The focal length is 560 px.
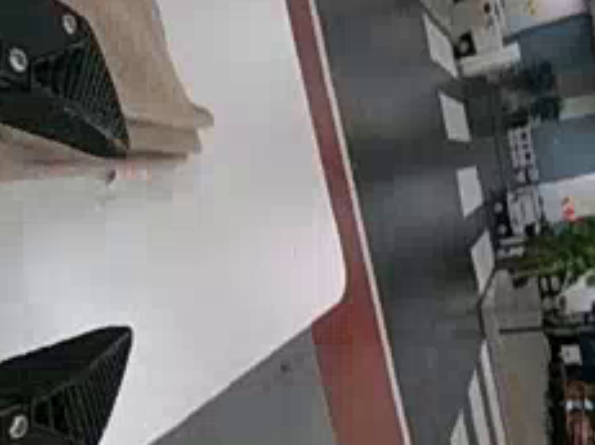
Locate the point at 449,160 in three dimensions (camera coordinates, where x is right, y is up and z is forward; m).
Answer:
(1.726, 0.699, 6.272)

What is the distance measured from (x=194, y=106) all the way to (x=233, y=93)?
68 millimetres

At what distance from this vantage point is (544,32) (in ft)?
41.591

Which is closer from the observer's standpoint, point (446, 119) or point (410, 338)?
point (410, 338)

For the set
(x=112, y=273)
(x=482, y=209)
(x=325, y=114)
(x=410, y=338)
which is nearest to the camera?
(x=112, y=273)

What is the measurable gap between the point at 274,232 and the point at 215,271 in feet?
0.320

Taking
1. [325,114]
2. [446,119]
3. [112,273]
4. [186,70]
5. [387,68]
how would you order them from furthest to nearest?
[446,119] > [387,68] > [325,114] > [186,70] > [112,273]

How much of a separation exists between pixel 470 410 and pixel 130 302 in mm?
5113

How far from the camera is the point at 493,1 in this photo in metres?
8.872

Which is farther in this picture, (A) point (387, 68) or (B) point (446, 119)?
(B) point (446, 119)

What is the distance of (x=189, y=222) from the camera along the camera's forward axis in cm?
39.1

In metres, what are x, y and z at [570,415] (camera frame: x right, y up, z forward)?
(5.215, -3.692, 10.239)

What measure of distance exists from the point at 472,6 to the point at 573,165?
6528 millimetres

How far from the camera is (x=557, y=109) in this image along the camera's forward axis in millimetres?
13081

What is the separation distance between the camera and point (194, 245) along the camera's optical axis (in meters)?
0.390

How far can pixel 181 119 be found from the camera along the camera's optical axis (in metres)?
0.391

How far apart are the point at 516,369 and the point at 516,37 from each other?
28.008 ft

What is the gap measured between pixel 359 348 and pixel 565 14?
1223.2 centimetres

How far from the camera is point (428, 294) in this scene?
14.507 ft

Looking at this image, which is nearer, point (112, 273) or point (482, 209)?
point (112, 273)

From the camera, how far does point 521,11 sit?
12.682 meters

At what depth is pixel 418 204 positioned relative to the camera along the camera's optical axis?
4.676 meters

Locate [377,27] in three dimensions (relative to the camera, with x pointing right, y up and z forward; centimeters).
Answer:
(65.5, 159.2, 456.4)
